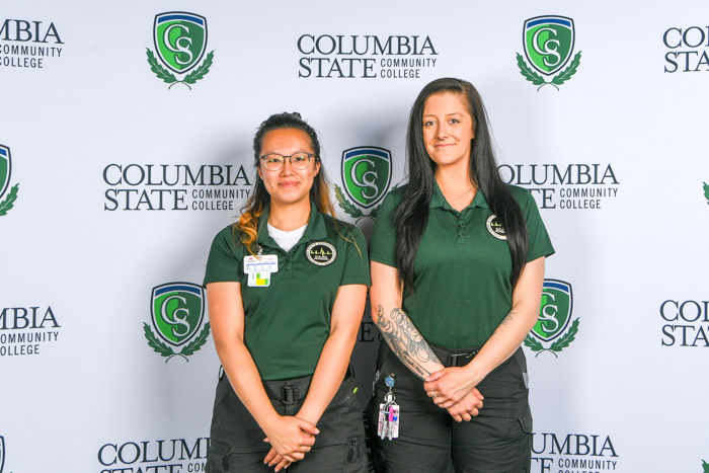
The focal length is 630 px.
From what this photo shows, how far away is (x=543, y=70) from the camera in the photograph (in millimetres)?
2260

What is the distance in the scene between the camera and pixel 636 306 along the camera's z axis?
225cm

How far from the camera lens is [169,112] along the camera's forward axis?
2.21 m

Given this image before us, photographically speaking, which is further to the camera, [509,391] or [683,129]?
[683,129]

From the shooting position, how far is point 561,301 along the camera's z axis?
2277 mm

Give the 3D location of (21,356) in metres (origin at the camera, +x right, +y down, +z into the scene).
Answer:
(-1.14, 0.41, 2.14)

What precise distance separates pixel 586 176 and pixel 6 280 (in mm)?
2053

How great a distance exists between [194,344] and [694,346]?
1.80 metres

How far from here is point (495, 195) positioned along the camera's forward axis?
1.80 meters

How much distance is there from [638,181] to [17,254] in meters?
2.18

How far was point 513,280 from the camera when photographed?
1.78 m

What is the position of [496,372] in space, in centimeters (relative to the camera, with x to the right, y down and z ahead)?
(40, 38, 175)

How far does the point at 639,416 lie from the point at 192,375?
64.1 inches

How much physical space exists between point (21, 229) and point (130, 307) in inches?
17.5

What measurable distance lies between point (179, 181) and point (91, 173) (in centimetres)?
30

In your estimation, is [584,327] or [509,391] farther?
[584,327]

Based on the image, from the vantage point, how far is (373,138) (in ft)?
7.44

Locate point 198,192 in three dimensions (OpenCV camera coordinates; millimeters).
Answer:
(-561, -156, 2242)

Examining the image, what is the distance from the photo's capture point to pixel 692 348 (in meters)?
2.25

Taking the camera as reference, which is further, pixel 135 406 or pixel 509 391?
pixel 135 406
